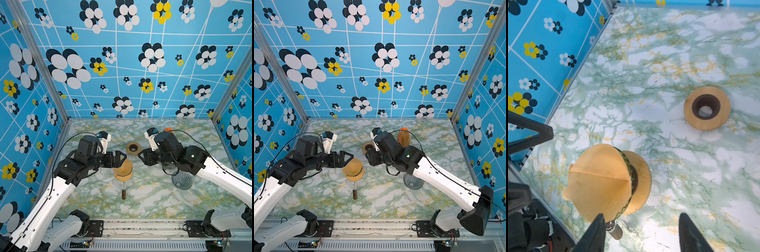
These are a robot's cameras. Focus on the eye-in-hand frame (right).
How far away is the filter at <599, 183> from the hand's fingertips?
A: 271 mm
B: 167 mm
B
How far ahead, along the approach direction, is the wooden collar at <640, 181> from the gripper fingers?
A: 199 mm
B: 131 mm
B
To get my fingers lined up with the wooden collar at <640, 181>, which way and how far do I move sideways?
Right 1 mm
